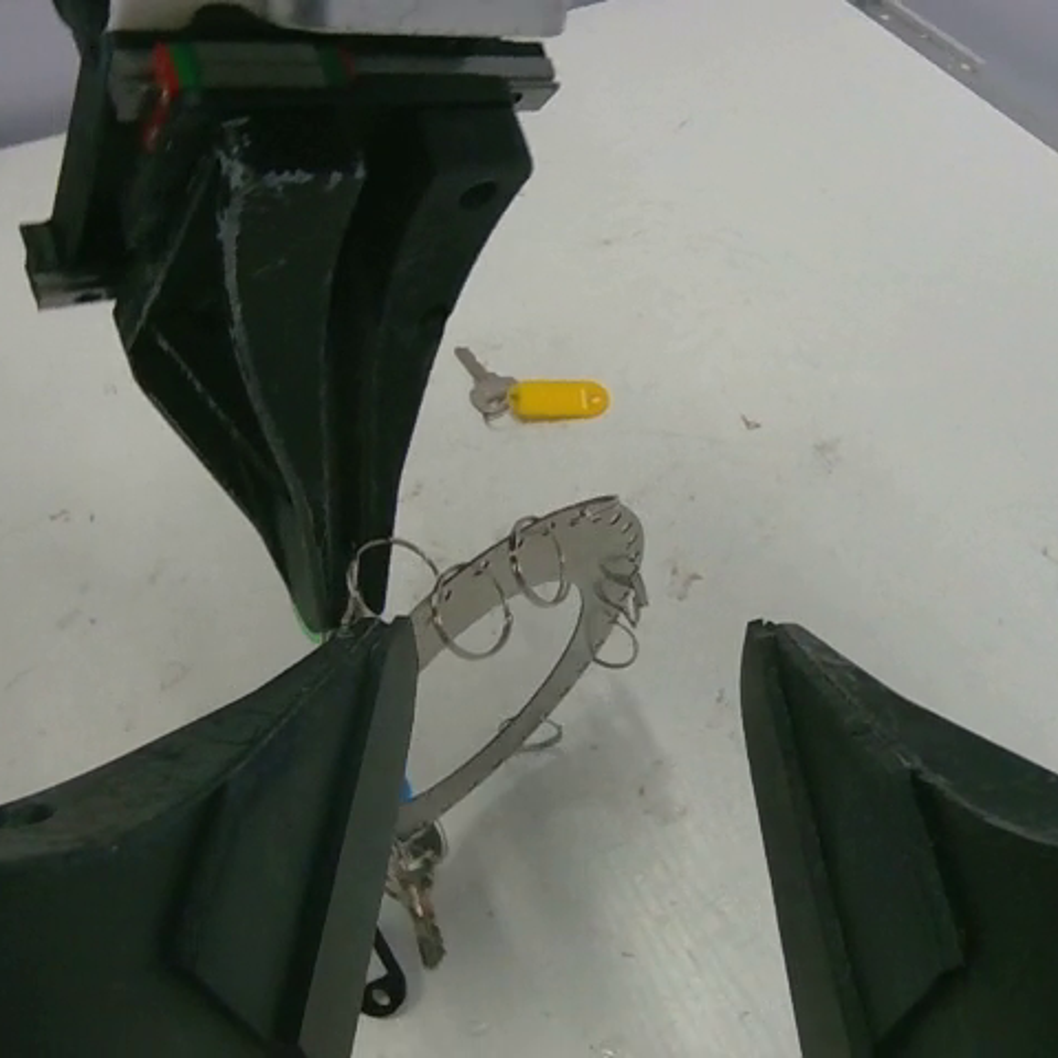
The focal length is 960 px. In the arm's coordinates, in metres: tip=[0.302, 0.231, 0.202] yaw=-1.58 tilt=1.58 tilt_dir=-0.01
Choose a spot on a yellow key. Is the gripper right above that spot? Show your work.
Yellow key: at (541, 397)
Spot straight below the gripper: (609, 992)
Offset right in the picture ≈ -0.028 m
Offset up in the picture ≈ 0.262 m
Picture right, in the arm's axes = (cos(yaw), sin(yaw)) = (cos(-1.58), sin(-1.58)) = (-0.009, -1.000)
Picture up, in the arm's axes = (-sin(yaw), cos(yaw)) = (1.000, -0.009)
Move = offset right · picture right + offset up · picture up = -0.028 · (-0.009, -1.000) + 0.262 · (1.000, -0.009) = (0.262, 0.026) m
Goal = tip + move = (0.302, 0.231) + (0.262, 0.026) = (0.564, 0.257) m
Length of the move = √(0.262² + 0.026²) = 0.263 m
Lined up (within 0.02 m)? 0.263 ≥ 0.02, so no
